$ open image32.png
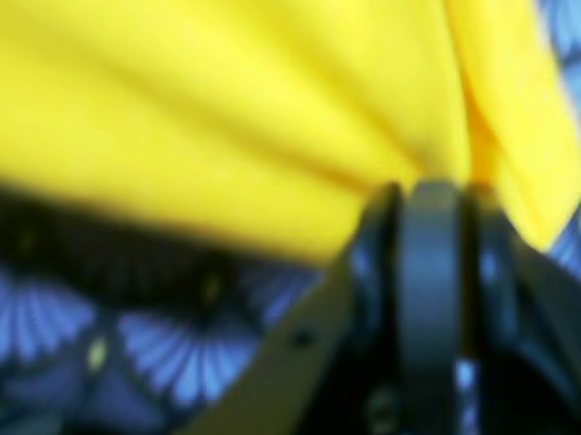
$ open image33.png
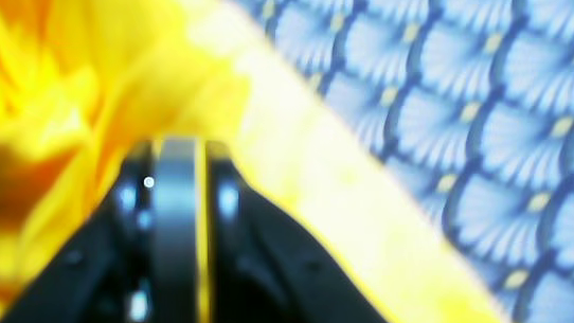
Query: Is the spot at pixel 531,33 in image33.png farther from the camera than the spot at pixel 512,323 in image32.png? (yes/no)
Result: Yes.
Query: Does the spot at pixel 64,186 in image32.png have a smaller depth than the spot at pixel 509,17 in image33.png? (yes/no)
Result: Yes.
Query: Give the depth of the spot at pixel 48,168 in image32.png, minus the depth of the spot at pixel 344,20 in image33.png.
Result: -3.3 inches.
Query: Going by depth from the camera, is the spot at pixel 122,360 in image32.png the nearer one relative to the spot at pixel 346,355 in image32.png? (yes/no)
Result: No.
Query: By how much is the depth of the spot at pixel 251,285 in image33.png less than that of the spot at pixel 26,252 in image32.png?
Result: 3.2 inches.
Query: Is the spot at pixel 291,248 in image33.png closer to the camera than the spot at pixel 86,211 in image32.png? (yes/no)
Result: Yes.
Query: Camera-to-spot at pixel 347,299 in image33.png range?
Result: About 3.0 inches.
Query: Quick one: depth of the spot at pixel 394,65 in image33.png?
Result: About 8.8 inches.
